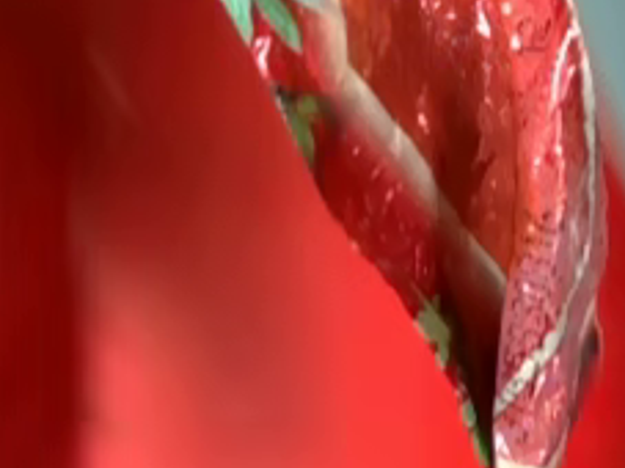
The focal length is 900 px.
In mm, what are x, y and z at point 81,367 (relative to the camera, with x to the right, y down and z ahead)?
(-33, 20, 147)

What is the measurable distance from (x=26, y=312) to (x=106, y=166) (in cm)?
2.4

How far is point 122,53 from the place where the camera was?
14.4 cm

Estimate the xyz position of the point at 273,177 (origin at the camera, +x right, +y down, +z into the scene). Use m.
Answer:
(-0.005, -0.008, 0.139)

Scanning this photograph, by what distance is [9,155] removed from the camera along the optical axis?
0.459 feet

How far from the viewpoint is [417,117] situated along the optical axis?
83mm

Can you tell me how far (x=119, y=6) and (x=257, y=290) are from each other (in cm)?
4.7

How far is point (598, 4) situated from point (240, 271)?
6.6 centimetres

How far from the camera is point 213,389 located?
143mm

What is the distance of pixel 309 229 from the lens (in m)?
0.138

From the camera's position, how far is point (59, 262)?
0.145 m

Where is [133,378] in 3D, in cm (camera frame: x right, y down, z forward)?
(-2.6, 2.2, 14.6)

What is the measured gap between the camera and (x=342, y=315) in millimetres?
138

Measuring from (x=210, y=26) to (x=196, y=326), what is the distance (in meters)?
0.045

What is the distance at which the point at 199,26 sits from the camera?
0.141 meters

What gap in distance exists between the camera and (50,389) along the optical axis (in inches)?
5.72

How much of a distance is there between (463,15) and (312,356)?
0.072 metres
